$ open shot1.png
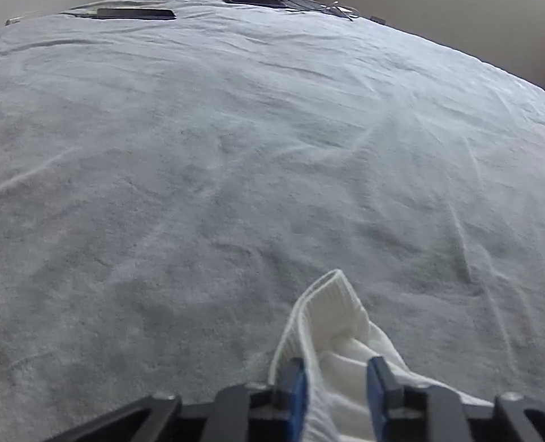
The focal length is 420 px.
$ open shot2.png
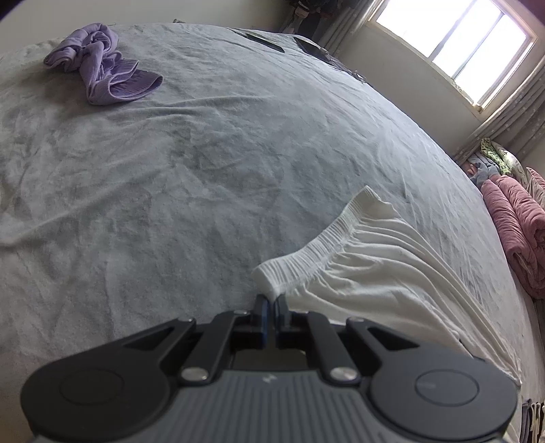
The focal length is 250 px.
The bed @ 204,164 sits 243 mm from the camera.
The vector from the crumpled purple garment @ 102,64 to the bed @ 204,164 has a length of 232 mm.
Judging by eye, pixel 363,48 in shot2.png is 1764 mm from the camera.
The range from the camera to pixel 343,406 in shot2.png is 47 mm.
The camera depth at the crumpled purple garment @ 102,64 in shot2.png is 231 mm.
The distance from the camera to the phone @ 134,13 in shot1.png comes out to 763 mm.
